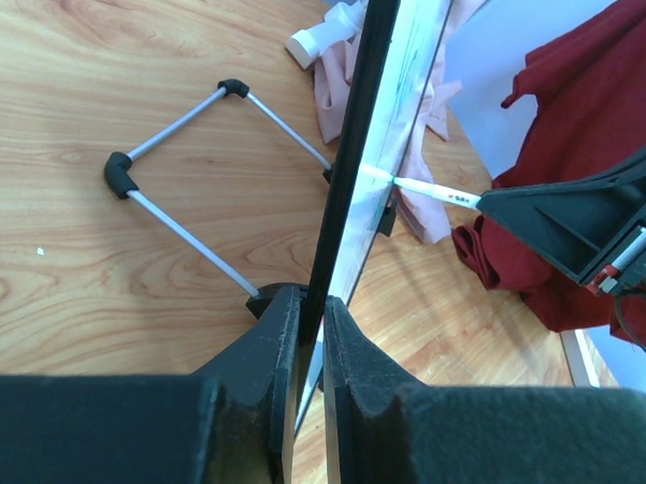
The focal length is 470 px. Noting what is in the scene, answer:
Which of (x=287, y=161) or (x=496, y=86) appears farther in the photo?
(x=496, y=86)

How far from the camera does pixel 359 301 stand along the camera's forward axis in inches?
13.05

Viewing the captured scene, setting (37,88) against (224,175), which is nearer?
(37,88)

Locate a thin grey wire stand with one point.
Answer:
(161, 215)

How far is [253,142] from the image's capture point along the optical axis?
0.333 metres

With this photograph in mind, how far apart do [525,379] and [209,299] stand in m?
0.374

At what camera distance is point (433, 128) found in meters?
0.662

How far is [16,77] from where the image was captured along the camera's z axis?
0.709ft

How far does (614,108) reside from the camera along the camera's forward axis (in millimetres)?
616

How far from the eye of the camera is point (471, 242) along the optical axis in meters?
0.528

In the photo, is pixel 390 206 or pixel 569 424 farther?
pixel 390 206

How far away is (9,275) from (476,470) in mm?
192

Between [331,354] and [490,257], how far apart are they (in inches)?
18.63

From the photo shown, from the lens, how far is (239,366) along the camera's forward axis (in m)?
0.084

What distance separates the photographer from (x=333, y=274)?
0.420 ft

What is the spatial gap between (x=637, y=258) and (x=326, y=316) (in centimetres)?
24.7

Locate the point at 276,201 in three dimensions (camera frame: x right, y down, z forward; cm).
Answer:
(-3.2, -2.8, 31.9)

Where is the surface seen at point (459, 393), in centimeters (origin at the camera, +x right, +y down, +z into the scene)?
(1.0, 1.1, 3.4)
